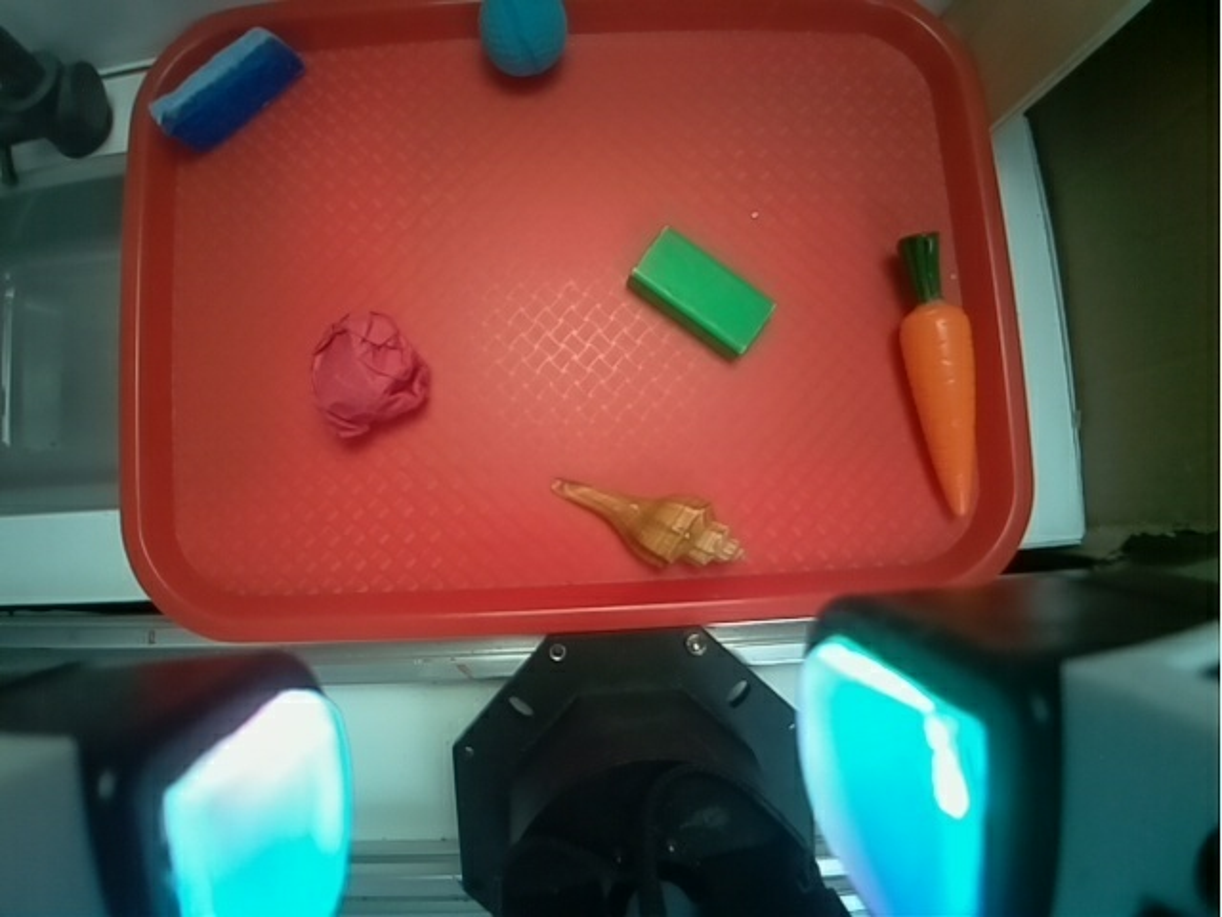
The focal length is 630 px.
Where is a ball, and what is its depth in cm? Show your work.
Position in the image: (520, 35)
Edges: (482, 39), (566, 39)
Span in the image = 566 - 482 = 84 px
Actual span ~ 3.8 cm
Depth = focal length * actual span / span in the image = 630 * 3.8 / 84 = 28.5 cm
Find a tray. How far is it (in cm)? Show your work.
Position in the image: (575, 608)
Edges: (123, 321), (1016, 321)
Span in the image = 1016 - 123 = 893 px
Actual span ~ 41.4 cm
Depth = focal length * actual span / span in the image = 630 * 41.4 / 893 = 29.2 cm
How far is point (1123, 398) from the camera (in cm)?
27.2
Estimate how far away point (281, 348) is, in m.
0.288
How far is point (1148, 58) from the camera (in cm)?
22.5
